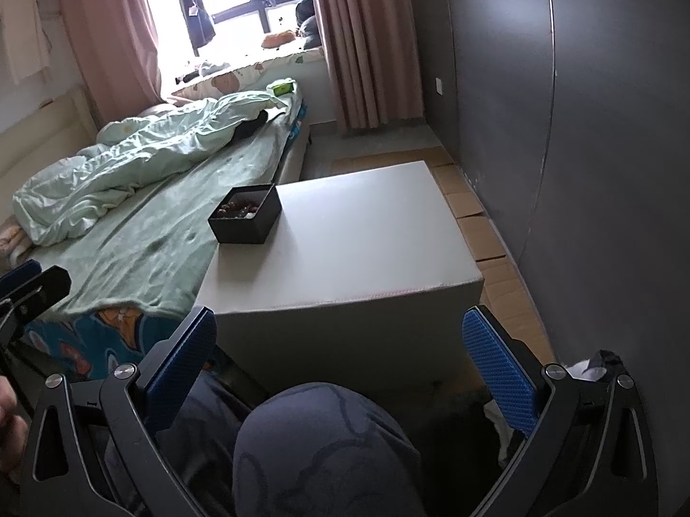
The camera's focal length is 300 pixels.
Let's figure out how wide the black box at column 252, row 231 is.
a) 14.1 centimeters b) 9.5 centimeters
a)
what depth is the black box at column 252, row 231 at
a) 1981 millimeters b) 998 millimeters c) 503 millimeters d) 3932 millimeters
c)
